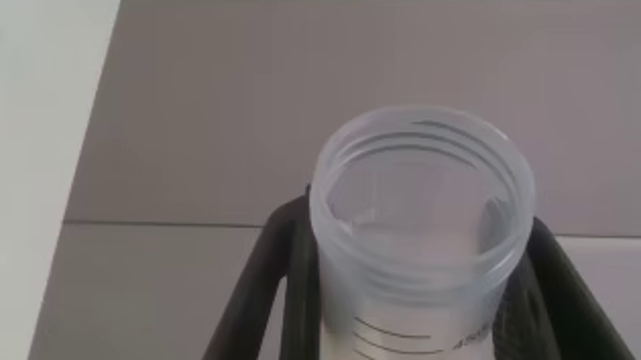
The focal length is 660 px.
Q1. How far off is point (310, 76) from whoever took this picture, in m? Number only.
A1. 1.149

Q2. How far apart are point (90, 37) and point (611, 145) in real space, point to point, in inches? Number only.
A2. 36.6

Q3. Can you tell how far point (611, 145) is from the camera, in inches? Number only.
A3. 43.1

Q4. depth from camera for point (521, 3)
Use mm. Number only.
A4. 1104

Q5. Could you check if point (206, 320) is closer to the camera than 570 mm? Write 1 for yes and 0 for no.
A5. 0

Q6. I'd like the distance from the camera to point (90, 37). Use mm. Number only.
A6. 404

